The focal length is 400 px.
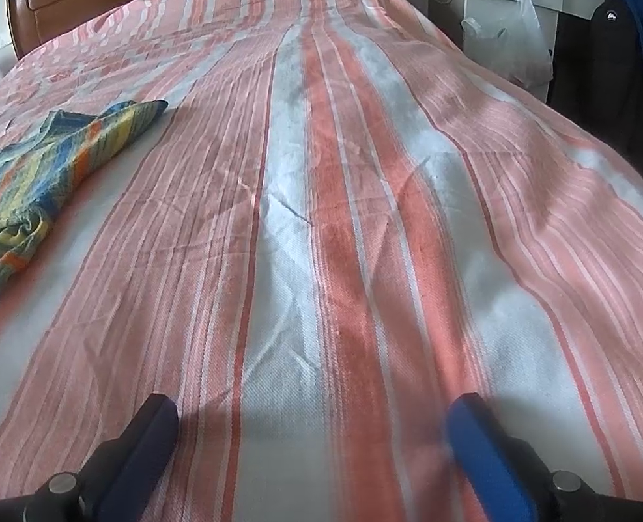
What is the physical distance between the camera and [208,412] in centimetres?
10.4

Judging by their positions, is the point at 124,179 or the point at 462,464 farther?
the point at 124,179

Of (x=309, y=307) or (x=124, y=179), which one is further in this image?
(x=124, y=179)

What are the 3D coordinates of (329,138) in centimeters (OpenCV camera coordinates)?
(0.5, -7.0, 22.4)

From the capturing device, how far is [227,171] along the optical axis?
21.0cm

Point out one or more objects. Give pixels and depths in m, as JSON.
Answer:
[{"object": "white cabinet", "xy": [507, 2], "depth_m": 1.098}]

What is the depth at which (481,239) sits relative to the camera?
0.15 m

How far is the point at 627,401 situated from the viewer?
85mm

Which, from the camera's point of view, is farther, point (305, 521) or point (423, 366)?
point (423, 366)

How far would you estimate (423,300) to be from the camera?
0.13 metres

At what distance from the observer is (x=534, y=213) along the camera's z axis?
159mm

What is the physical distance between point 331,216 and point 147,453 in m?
0.12

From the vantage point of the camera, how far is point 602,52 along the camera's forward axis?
1072 millimetres

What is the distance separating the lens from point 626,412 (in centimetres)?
8.2

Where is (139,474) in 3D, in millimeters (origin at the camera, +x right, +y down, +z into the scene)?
(-41, 47, 74)

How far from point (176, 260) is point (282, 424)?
85 mm

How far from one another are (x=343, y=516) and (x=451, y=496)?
2.8cm

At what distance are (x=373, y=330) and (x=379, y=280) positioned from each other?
20 millimetres
